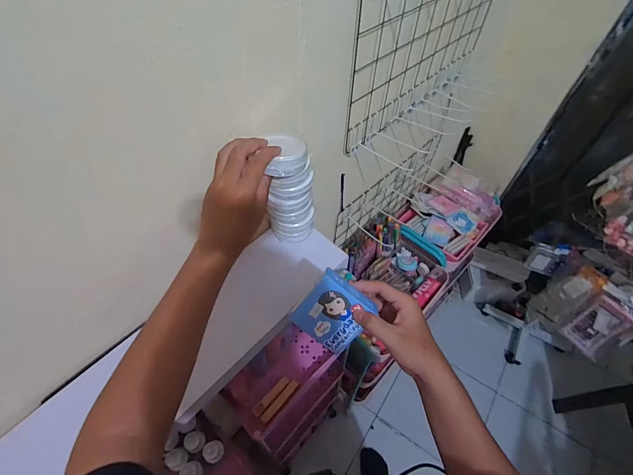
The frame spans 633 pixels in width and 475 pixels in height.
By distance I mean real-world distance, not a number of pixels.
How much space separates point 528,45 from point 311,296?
3.810ft

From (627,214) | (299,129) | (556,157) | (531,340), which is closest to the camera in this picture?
(299,129)

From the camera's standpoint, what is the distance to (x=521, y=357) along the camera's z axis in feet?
4.900

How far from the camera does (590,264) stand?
1022 millimetres

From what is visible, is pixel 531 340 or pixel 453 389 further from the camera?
pixel 531 340

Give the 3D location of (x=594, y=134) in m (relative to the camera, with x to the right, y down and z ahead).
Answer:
(0.997, -0.369, 1.187)

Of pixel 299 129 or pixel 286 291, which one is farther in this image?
pixel 286 291

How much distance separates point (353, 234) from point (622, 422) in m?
1.145

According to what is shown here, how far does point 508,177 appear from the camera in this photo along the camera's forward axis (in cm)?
130.1

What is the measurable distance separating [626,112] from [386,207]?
2.836ft

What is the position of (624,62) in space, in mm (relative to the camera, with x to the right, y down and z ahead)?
(963, -548, 1037)

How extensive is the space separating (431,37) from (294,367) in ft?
2.490

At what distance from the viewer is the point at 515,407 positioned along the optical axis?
1409 mm

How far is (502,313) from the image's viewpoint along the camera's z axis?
1605 millimetres

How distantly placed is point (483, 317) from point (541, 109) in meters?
0.961

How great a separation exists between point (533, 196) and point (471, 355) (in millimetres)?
777

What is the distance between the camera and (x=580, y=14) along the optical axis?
96.5 cm

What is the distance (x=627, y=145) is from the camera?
1148 millimetres

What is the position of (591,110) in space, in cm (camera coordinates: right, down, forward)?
(95.6, -44.2, 115.2)

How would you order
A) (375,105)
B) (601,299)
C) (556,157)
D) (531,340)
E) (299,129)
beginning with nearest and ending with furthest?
1. (299,129)
2. (375,105)
3. (601,299)
4. (556,157)
5. (531,340)

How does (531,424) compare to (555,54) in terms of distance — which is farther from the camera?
(531,424)

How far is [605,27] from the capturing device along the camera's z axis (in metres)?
0.958

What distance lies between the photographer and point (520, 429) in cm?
137.0
